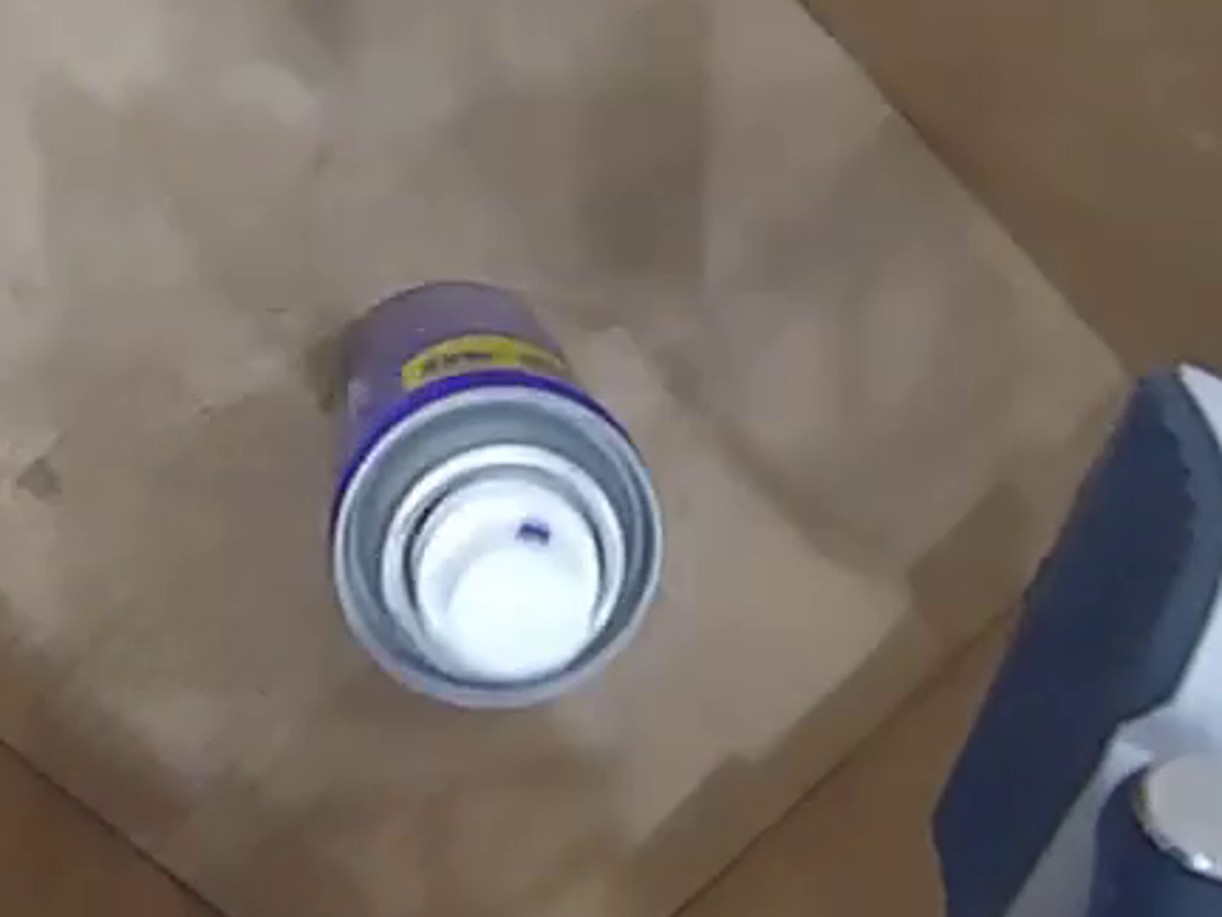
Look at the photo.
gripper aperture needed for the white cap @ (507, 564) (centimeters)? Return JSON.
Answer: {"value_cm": 2.4}
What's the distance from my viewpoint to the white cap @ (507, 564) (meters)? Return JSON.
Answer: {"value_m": 0.168}
